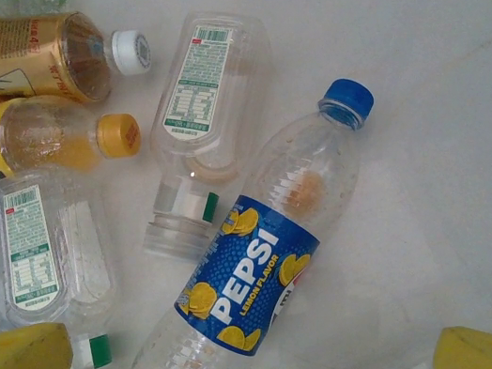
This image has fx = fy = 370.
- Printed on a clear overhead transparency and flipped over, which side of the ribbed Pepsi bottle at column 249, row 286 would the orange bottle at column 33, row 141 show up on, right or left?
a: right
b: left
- a
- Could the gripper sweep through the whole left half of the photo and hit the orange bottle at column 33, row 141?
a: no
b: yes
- b
